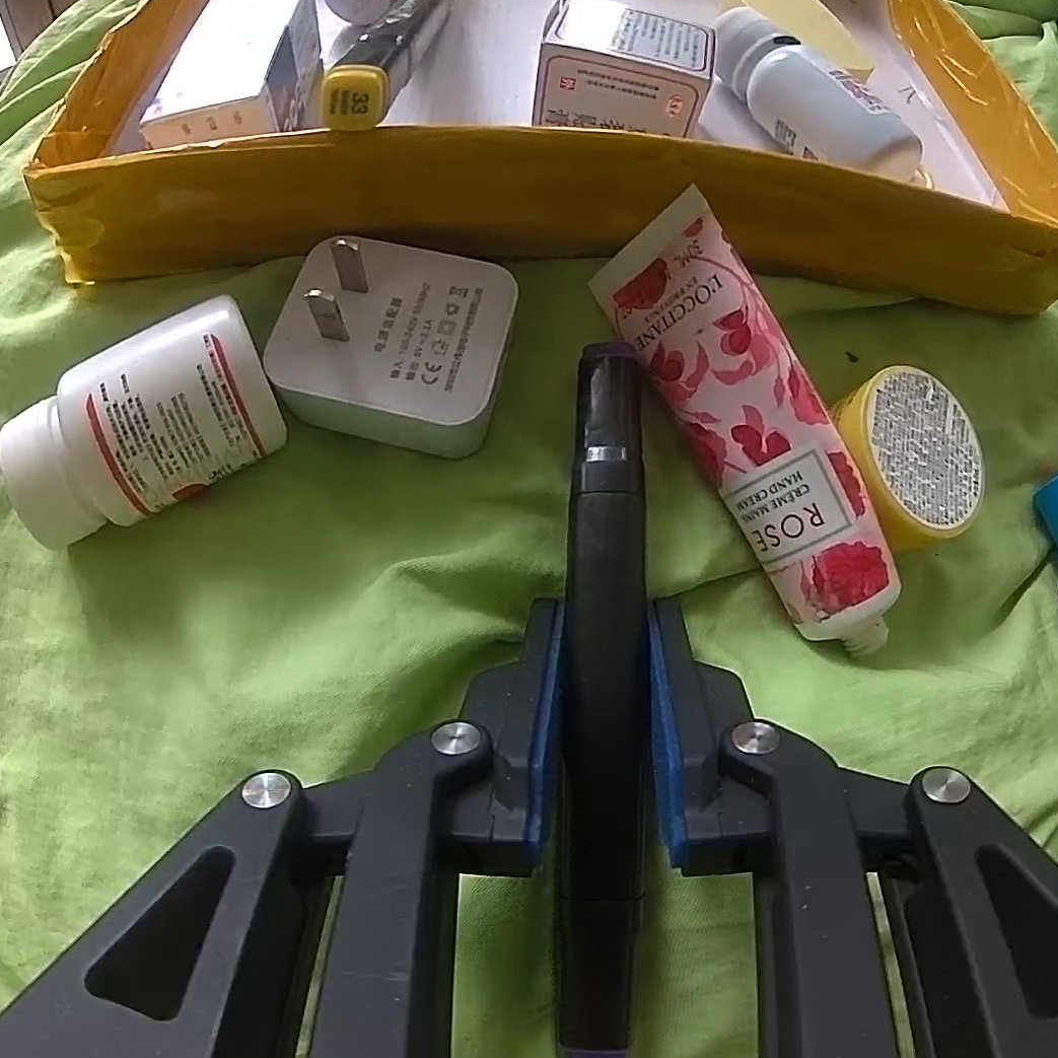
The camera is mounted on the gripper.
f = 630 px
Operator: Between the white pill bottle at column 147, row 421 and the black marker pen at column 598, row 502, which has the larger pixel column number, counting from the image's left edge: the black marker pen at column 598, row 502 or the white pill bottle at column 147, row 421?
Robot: The black marker pen
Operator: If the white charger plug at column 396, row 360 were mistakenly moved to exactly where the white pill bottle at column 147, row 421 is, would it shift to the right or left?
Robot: Left
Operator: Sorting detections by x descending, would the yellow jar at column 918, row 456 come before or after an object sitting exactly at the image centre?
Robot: Before
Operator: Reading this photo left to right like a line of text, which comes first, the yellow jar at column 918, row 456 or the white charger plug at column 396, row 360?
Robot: The white charger plug
